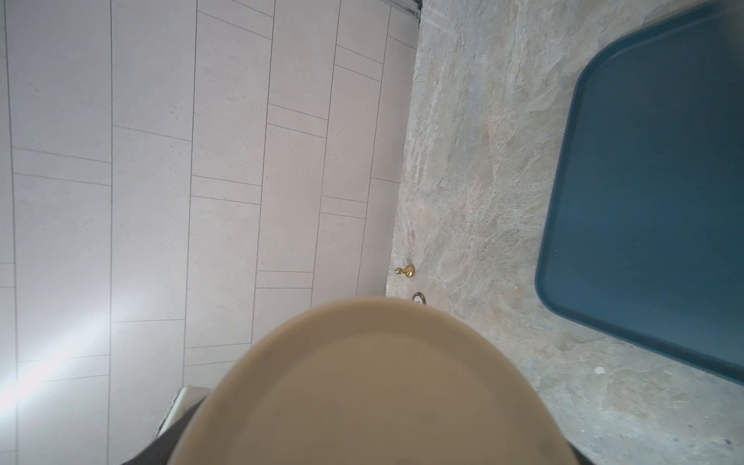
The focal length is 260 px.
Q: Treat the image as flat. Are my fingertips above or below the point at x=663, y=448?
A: Above
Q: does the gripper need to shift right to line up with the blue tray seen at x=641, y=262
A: Yes
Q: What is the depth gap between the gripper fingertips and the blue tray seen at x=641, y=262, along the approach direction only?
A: 15.1 centimeters
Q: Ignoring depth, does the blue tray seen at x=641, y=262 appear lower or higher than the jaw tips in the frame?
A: Higher
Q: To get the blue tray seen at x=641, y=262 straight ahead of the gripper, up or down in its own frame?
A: Down
